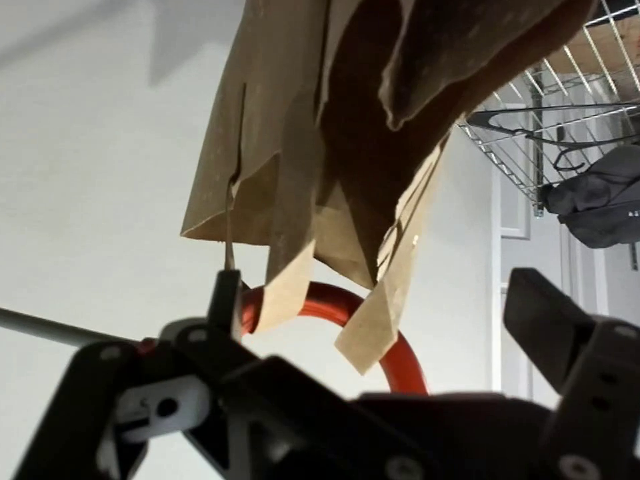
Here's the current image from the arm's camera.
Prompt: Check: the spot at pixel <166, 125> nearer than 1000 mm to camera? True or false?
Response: True

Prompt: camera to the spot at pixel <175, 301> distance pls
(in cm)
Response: 57.8 cm

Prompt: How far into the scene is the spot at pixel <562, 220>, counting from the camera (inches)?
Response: 44.5 in

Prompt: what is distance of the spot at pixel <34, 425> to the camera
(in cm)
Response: 46.0 cm

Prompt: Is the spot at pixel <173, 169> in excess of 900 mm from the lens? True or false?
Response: False

